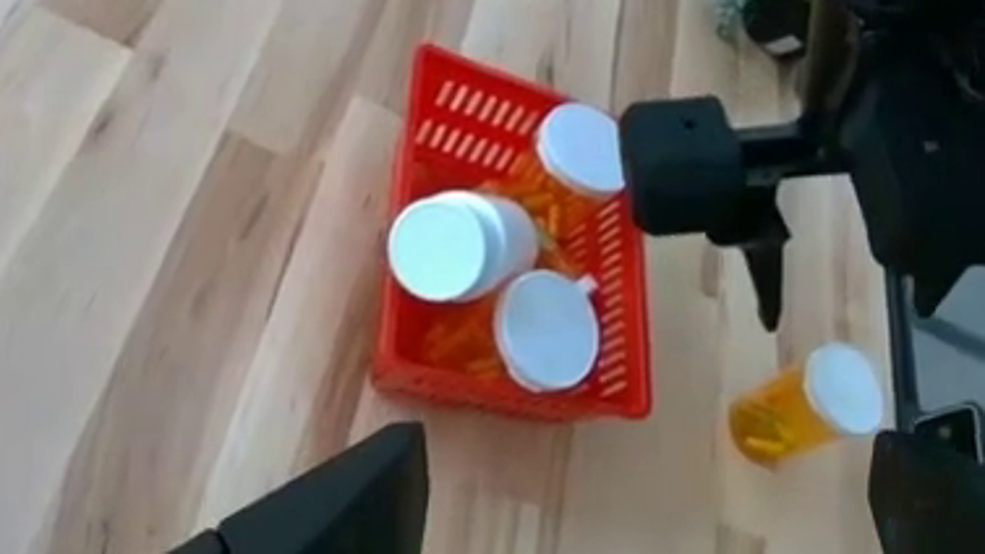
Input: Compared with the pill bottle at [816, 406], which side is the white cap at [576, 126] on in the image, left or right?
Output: left
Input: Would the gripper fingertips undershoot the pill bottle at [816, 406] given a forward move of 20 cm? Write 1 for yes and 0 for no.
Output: 1
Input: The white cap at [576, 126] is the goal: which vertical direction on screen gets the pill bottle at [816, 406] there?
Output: up
